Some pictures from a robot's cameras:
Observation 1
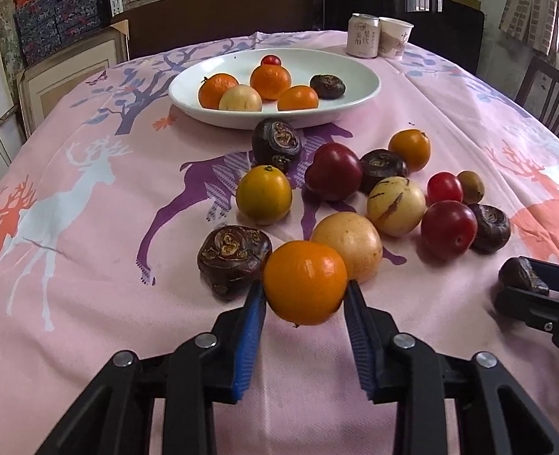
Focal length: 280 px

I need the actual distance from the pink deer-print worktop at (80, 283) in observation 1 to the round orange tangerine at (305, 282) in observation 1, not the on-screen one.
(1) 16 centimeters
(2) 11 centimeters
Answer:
(1)
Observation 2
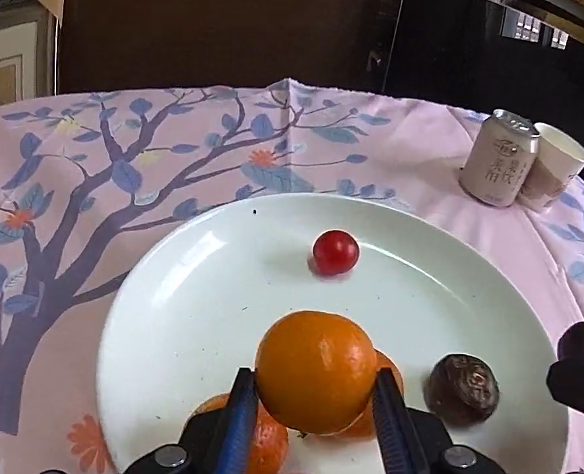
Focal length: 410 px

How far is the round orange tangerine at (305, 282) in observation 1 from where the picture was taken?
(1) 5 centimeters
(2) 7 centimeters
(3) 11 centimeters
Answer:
(3)
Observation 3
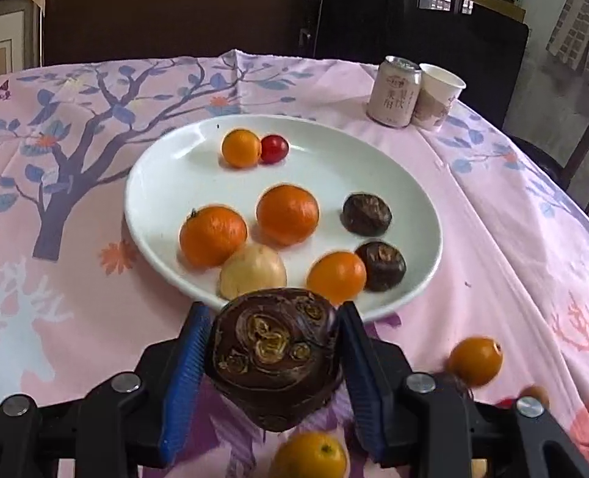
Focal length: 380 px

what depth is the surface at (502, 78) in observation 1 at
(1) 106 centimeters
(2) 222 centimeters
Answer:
(1)
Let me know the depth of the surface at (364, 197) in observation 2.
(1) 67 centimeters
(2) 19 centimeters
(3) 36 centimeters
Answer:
(3)
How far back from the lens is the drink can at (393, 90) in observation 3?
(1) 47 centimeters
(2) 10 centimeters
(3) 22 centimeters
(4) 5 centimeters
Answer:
(1)
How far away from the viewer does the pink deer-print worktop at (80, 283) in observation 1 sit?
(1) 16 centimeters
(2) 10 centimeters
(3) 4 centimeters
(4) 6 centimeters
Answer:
(1)
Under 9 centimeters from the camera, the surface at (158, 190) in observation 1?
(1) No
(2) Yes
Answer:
(1)
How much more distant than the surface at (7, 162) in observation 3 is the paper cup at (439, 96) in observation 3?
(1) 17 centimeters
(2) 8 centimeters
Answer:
(1)
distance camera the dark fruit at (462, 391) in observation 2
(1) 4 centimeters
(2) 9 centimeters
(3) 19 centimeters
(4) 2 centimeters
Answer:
(3)
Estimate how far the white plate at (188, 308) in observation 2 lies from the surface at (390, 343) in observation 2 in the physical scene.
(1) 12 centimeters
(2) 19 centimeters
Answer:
(1)
